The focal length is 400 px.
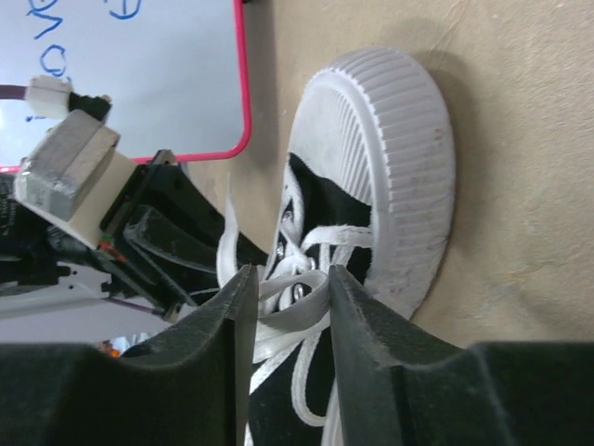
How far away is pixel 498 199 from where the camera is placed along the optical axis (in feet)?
0.45

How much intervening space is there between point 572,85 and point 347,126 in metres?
0.07

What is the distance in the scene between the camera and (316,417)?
0.603 ft

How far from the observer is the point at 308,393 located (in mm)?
178

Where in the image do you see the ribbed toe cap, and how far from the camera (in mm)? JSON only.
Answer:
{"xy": [397, 157], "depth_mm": 135}

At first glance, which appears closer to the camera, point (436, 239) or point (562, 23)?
point (562, 23)

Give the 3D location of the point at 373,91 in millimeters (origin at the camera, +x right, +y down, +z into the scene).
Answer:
(26, -44, 135)

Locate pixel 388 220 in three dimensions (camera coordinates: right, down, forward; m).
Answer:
(0.032, -0.001, 0.142)

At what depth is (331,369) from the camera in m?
0.17

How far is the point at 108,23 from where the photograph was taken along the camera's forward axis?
330mm

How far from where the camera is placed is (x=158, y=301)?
27.4cm

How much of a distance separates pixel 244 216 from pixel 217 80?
0.517 ft

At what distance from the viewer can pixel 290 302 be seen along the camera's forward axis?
178 millimetres

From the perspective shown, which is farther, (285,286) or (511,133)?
(285,286)

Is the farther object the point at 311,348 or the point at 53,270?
the point at 53,270

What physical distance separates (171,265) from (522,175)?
0.660 ft

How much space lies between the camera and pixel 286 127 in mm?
299

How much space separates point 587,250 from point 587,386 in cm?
9.7
